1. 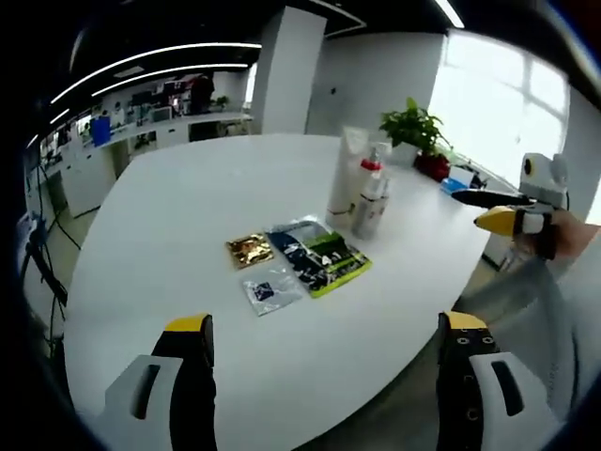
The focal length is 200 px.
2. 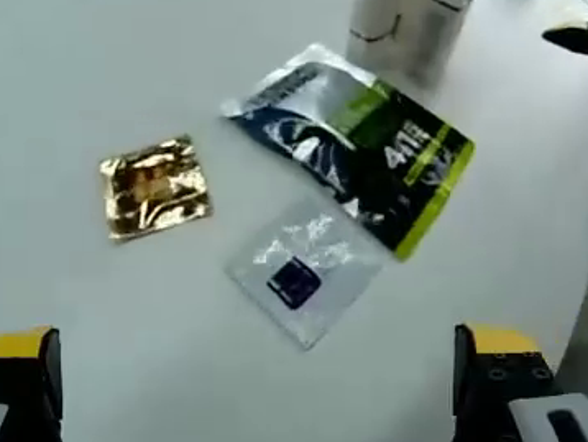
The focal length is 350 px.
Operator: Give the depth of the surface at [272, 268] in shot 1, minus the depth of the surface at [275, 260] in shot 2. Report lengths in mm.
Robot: 85 millimetres
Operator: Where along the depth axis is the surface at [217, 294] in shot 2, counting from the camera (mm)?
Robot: 177 millimetres
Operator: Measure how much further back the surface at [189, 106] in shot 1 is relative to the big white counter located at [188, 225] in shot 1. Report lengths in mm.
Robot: 2270 millimetres
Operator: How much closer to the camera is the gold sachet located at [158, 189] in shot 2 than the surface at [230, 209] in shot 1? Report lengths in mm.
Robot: 170 millimetres
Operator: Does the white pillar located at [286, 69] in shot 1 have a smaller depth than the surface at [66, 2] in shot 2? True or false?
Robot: False
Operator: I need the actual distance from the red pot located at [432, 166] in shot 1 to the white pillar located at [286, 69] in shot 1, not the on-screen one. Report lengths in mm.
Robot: 2359 millimetres
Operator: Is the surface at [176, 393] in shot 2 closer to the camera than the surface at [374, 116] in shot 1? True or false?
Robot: True
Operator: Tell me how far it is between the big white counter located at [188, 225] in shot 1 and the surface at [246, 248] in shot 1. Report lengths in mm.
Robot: 135 millimetres
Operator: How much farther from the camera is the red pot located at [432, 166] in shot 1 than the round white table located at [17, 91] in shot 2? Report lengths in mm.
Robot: 683 millimetres
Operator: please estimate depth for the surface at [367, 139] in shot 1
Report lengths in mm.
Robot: 304 millimetres
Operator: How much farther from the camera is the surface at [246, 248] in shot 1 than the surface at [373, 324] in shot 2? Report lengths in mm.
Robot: 116 millimetres
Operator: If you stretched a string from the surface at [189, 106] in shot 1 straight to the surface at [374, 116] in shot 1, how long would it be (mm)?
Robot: 3325 millimetres
